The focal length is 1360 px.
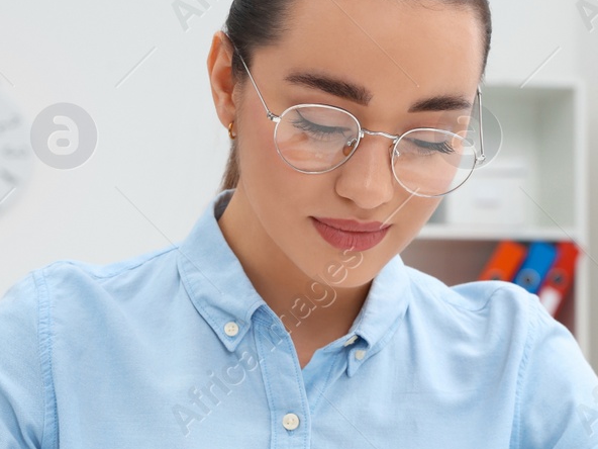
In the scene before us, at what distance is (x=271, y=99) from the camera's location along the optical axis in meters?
1.25

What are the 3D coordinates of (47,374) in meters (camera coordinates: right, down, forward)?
(-0.24, 0.14, 1.28)

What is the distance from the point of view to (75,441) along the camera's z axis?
1.26m

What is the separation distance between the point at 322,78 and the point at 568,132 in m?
2.43

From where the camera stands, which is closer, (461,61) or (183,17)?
(461,61)

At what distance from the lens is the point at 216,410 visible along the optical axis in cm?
130

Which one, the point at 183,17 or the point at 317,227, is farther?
the point at 183,17

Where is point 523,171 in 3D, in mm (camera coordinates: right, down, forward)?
(581, -135, 3570)

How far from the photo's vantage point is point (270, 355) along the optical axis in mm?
1323

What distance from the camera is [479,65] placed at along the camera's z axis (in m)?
1.29

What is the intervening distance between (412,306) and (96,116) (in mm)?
2199

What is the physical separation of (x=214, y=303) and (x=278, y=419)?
0.45 feet

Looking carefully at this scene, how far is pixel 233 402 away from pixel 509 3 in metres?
2.73

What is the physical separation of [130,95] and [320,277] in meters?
2.32

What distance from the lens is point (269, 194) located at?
1262 millimetres

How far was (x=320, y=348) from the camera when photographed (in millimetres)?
1353

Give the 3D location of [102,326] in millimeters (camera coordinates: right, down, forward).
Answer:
(-193, 100, 1332)

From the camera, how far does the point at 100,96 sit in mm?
3495

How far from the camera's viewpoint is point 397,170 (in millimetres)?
1214

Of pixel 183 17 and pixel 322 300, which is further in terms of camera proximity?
pixel 183 17

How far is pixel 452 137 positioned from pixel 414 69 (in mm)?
78
